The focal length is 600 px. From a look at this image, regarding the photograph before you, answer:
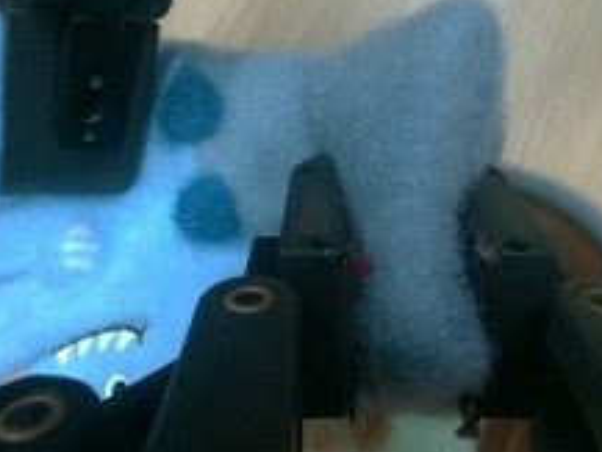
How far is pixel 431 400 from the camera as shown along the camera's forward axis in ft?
0.261

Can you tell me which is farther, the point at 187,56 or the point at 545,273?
the point at 187,56

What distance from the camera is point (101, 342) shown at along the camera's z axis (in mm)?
126

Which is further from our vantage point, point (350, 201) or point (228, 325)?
point (350, 201)

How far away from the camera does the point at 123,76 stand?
10.6 cm

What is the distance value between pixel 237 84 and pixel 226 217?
0.026 m

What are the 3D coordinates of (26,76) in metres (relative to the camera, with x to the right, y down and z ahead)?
(-0.046, -0.025, 0.102)

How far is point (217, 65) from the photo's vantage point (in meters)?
0.120

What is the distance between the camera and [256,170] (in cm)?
10.8

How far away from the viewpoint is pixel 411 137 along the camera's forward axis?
0.084m

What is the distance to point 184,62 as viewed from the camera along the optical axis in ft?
0.412

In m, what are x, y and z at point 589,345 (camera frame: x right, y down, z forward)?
(0.031, 0.013, 0.063)

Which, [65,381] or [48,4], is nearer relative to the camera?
[65,381]

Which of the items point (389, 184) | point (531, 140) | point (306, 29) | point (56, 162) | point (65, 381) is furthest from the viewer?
point (306, 29)

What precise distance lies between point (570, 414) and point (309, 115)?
0.061 meters

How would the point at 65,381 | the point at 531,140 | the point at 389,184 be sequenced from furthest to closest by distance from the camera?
the point at 531,140 > the point at 389,184 > the point at 65,381

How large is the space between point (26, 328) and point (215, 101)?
6.1 centimetres

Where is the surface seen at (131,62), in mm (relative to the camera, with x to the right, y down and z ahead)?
(-29, -29, 105)

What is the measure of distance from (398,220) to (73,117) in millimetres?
62

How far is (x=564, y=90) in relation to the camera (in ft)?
0.750

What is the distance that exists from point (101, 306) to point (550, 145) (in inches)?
6.92

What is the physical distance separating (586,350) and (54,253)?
0.336 feet

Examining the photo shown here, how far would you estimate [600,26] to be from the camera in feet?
0.752
